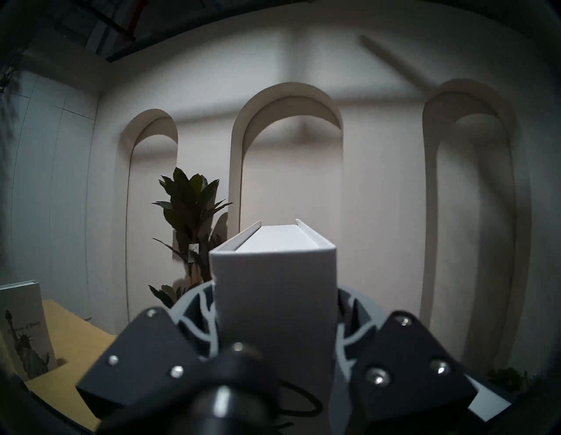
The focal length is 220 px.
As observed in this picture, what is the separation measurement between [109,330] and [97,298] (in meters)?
0.351

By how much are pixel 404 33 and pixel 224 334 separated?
2.010 metres

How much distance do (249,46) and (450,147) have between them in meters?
1.691

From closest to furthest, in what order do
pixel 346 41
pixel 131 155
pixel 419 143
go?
pixel 419 143 → pixel 346 41 → pixel 131 155

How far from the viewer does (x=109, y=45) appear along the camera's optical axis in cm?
241.7

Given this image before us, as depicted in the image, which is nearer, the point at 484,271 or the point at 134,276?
the point at 484,271

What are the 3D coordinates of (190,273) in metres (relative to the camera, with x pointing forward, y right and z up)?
(1.480, -0.617, -0.393)

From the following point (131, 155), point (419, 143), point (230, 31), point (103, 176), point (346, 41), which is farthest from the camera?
point (131, 155)

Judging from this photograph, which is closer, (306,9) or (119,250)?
(306,9)

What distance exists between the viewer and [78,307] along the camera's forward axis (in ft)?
5.971

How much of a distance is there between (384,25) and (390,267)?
1.698m

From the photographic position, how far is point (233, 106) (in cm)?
154.4

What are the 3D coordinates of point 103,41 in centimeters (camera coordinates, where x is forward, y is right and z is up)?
(246.6, -277.6, 282.4)

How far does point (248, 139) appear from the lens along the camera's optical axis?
172.0 cm

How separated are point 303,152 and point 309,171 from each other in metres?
0.159

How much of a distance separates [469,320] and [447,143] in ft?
4.110

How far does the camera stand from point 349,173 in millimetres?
1319

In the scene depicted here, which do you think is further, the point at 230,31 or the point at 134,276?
the point at 134,276

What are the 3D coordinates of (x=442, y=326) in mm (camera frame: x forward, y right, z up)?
(1291, 1149, -753)

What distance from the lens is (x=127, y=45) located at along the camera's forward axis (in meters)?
1.862

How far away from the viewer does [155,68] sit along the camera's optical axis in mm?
1786

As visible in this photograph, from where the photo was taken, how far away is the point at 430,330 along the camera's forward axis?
1314 millimetres

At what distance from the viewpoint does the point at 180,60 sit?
170.7 centimetres
